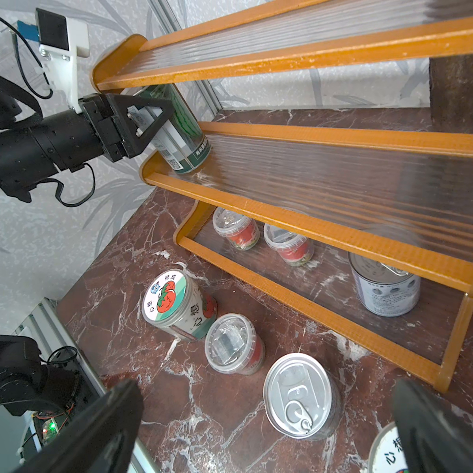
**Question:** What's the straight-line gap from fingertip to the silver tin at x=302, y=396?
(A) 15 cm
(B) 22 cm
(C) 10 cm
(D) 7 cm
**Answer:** B

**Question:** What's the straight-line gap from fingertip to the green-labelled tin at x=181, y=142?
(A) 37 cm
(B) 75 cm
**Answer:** A

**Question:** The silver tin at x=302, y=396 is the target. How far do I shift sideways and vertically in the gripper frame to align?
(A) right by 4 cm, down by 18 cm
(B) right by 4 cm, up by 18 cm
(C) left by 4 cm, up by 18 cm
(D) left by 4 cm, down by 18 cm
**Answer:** A

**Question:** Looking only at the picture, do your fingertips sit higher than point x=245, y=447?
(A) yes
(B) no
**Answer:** A

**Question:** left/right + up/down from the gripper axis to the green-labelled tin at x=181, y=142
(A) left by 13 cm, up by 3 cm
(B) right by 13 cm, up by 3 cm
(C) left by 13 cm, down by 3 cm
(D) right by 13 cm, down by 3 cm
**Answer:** A

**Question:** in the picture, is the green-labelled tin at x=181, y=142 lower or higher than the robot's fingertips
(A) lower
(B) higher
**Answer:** B

